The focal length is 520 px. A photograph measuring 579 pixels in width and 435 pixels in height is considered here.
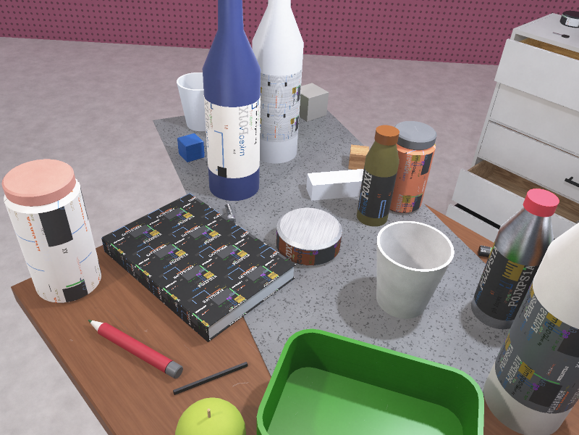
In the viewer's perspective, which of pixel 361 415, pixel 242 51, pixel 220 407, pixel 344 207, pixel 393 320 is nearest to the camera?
pixel 220 407

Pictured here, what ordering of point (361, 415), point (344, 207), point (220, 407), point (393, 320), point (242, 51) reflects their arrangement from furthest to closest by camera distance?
point (344, 207) > point (242, 51) > point (393, 320) > point (361, 415) > point (220, 407)

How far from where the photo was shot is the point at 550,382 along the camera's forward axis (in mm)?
445

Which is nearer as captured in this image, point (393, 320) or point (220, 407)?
point (220, 407)

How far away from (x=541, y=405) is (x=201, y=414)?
29.9 cm

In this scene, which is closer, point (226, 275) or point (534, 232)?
point (534, 232)

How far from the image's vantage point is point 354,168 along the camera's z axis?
0.846 meters

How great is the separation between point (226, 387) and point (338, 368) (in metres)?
0.114

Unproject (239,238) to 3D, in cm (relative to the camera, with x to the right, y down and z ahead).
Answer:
(-6.4, 2.7, 66.4)

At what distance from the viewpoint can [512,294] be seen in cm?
56.2

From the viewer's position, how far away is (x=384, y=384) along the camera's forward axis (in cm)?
52.0

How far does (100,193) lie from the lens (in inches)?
89.87

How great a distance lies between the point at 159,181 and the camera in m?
2.378

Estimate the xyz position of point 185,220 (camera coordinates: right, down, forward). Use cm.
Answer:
(-13.7, 0.3, 68.9)

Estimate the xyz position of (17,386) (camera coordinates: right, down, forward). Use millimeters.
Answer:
(-797, 492, 1523)

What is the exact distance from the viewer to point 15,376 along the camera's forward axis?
1548mm

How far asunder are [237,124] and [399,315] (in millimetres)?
319

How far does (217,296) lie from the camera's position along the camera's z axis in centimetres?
58.4

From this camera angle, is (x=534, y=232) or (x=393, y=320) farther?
(x=393, y=320)

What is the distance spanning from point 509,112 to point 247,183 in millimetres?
1441

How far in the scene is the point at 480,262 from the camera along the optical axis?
0.684m

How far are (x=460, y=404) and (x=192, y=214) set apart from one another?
15.72 inches

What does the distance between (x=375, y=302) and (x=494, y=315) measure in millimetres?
133
